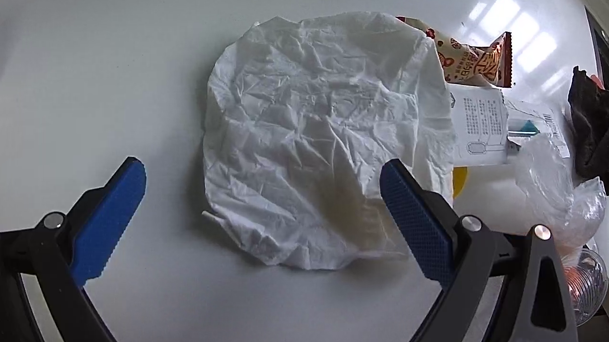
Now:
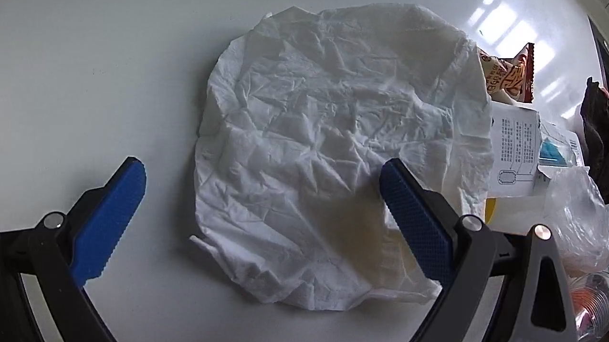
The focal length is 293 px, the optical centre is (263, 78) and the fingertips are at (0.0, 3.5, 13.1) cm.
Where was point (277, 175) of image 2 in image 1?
[267, 155]
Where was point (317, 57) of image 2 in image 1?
[298, 58]
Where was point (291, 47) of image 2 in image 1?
[277, 51]
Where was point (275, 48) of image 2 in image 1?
[262, 53]
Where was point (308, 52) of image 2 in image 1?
[290, 55]
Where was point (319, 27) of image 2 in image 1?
[299, 34]
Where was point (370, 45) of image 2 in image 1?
[343, 47]
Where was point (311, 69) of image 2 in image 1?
[294, 69]
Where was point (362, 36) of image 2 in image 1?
[336, 40]
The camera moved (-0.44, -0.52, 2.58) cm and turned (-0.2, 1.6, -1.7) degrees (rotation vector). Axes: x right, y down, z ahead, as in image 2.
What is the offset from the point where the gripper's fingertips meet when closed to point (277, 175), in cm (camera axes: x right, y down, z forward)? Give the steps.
In image 1: (267, 155)
Lens distortion: too large to triangulate
Depth ≈ 11.3 cm
Right of the camera ≈ 0.5 cm
Down from the camera ≈ 3.9 cm
From the fingertips = (right, down, depth) - fingertips = (0.5, 3.9, 11.3) - (0.0, 3.5, 13.1) = (0.5, 0.4, -1.8) cm
Between the fingers? yes
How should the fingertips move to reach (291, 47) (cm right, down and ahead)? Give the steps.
In image 1: (277, 51)
Lens distortion: too large to triangulate
Depth ≈ 14.3 cm
Right of the camera = (x - centre x) * depth / focal length = (291 - 263) * 14.3 / 293 = 1.4 cm
Down from the camera = (y - centre y) * depth / focal length = (47 - 78) * 14.3 / 293 = -1.5 cm
From the fingertips = (right, down, depth) - fingertips = (1.4, -1.5, 14.3) - (0.0, 3.5, 13.1) = (1.4, -5.0, 1.2) cm
Between the fingers? no
